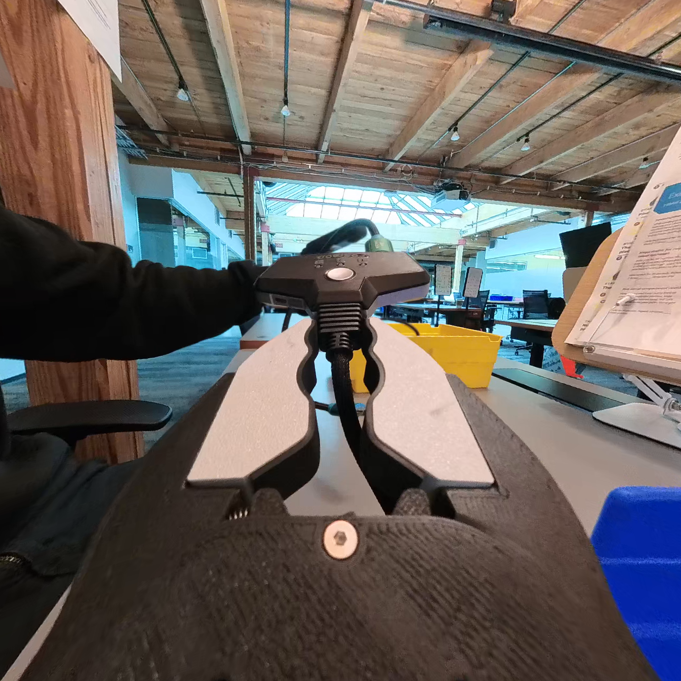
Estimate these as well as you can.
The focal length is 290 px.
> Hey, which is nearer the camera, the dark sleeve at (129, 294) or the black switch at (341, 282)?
the black switch
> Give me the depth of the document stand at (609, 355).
I'd estimate 0.367 m.
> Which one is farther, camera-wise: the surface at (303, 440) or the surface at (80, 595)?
I'd go with the surface at (303, 440).
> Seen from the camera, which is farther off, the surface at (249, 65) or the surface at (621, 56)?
The surface at (249, 65) sits farther back.
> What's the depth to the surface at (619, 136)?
About 4.422 m from the camera.
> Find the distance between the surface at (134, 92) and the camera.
Looks like 3.496 m.
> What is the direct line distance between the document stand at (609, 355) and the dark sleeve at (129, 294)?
Looks like 0.622 m.
